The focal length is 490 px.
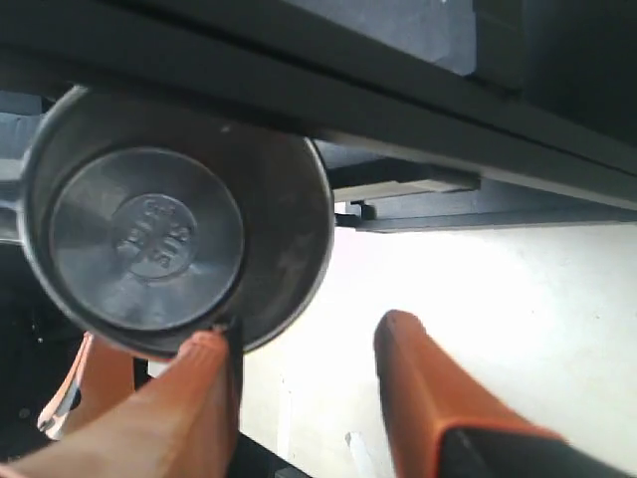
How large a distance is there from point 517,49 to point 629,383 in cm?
20.6

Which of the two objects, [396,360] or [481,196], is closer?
[396,360]

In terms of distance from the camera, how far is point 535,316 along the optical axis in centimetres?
29.9

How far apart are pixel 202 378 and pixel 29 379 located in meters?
0.948

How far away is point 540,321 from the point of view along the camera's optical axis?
296 mm

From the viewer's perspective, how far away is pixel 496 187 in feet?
1.004

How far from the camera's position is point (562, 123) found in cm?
16.1

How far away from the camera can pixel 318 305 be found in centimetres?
46.4

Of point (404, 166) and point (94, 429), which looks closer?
point (94, 429)

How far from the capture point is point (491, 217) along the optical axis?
1.000ft

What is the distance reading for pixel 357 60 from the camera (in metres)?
0.108

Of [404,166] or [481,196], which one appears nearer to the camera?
[404,166]

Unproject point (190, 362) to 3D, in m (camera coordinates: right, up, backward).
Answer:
(-0.023, -0.026, -0.088)

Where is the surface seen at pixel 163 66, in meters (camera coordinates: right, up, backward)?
(-0.026, 0.026, -0.083)

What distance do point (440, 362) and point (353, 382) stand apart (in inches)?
13.60

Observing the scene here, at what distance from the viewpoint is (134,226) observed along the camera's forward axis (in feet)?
0.464

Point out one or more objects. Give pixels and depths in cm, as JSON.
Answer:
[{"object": "mug", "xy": [150, 239], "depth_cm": 14.4}]

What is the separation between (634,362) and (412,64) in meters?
0.227
